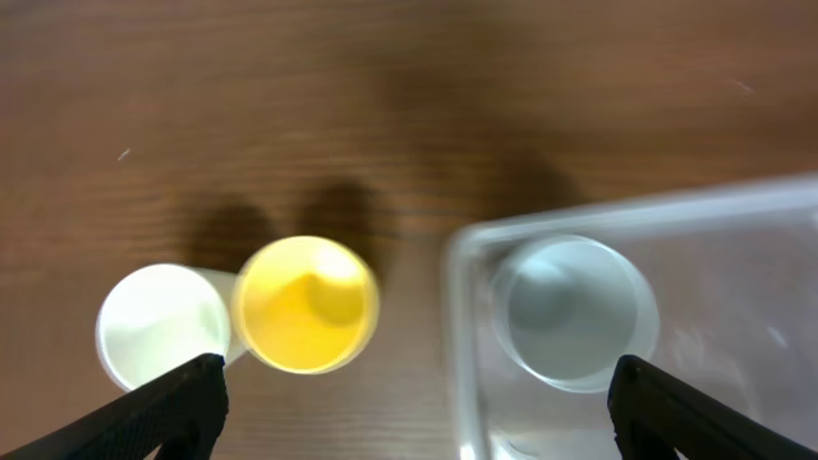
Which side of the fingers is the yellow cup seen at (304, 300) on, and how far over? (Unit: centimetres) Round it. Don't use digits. Left by eight centimetres.
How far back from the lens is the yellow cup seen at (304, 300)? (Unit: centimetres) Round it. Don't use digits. Thirty-one centimetres.
